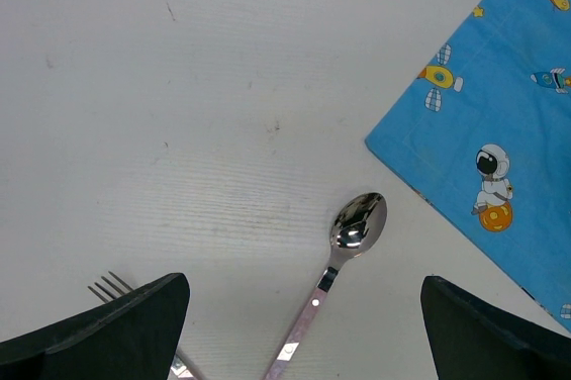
the blue astronaut-print cloth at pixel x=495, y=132 lateral side relative to the gripper = Right.
forward gap from the fingertips along the tool axis to the spoon = 140mm.
sideways offset of the spoon from fingertips = Right by 38mm.
side offset from the jaws to the fork = Left by 103mm.
